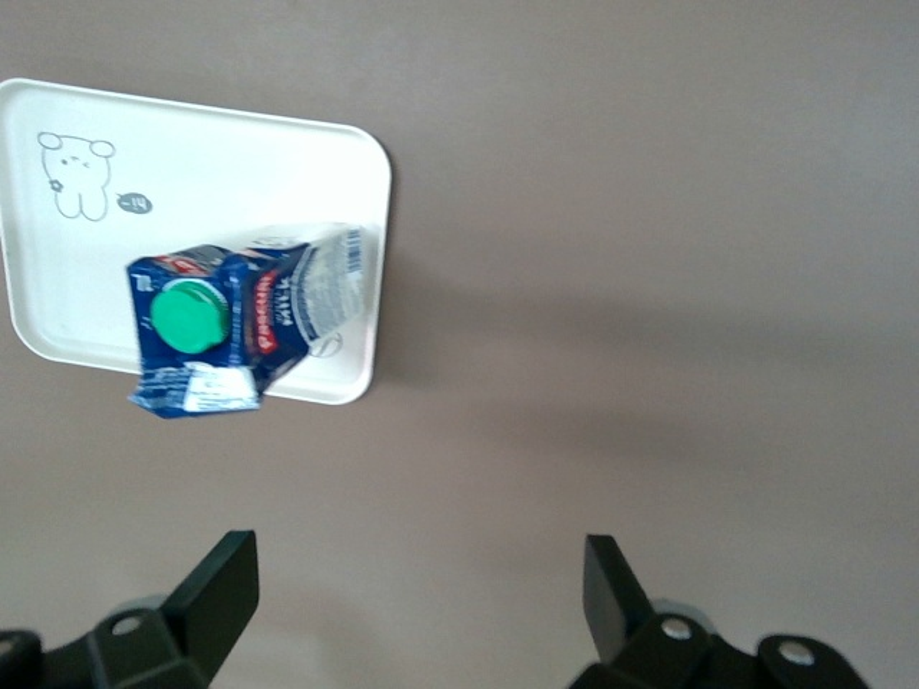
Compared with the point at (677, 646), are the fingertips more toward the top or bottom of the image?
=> Top.
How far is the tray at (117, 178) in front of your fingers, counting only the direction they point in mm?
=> 292 millimetres.
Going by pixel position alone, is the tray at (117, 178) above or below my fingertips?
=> Above.
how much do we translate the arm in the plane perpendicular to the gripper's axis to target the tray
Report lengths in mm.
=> Left by 259 millimetres / up by 160 millimetres.
